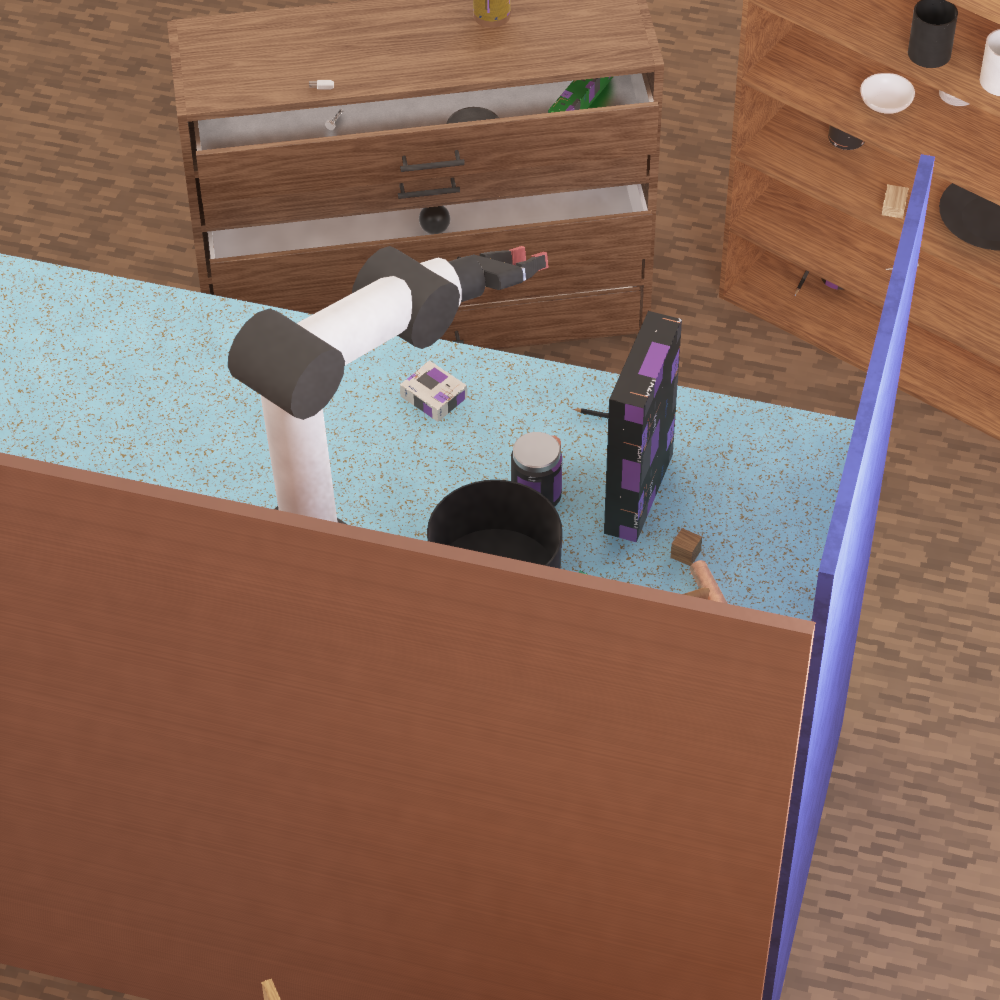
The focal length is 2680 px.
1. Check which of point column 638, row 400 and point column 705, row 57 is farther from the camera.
point column 705, row 57
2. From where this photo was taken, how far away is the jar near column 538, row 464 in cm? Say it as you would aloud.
four hundred four centimetres
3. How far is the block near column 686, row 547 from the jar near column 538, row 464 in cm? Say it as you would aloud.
twenty-five centimetres
